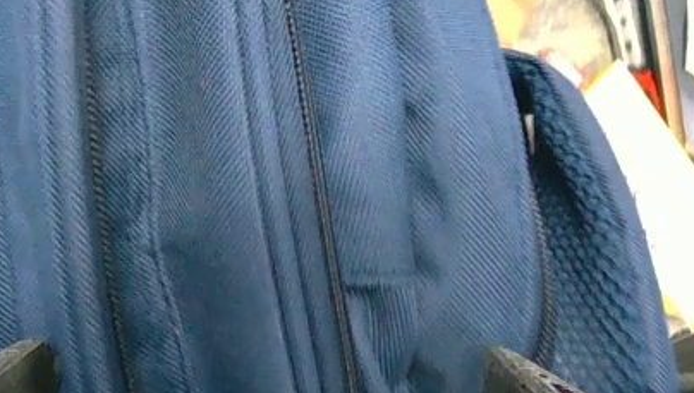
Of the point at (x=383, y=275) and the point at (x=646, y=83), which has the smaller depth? The point at (x=383, y=275)
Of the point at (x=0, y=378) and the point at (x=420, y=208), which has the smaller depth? The point at (x=0, y=378)
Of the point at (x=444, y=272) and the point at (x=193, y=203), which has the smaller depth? The point at (x=193, y=203)
